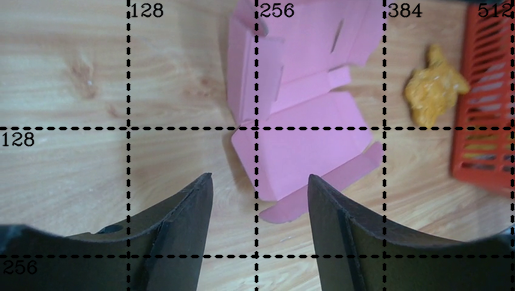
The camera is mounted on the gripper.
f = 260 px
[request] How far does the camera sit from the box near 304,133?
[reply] Roughly 10.8 in.
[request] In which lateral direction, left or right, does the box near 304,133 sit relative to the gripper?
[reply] From what I can see, right.
